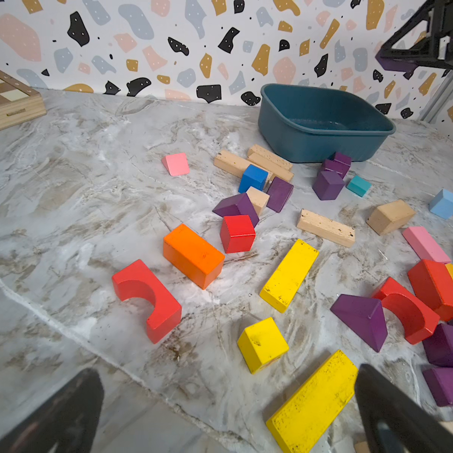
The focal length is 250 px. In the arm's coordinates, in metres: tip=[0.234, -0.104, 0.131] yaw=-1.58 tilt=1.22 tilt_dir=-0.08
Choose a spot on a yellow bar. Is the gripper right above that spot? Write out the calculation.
Yellow bar: at (313, 400)
Going straight down, the gripper lands at: (195, 428)
Error right in the picture ≈ 0.087 m
Error up in the picture ≈ 0.016 m
Picture right, in the arm's axes = (cos(yaw), sin(yaw)) = (cos(-1.58), sin(-1.58)) = (-0.009, -1.000)
Picture up, in the arm's axes = (-sin(yaw), cos(yaw)) = (1.000, -0.009)
Move = error right × picture right + error up × picture up = 0.087 × (-0.009, -1.000) + 0.016 × (1.000, -0.009) = (0.015, -0.087) m
Goal = tip + move = (0.234, -0.104) + (0.015, -0.087) = (0.249, -0.191) m
Length of the move = √(0.015² + (-0.087)²) = 0.088 m
Lined up (within 0.02 m)? 0.088 ≥ 0.02, so no
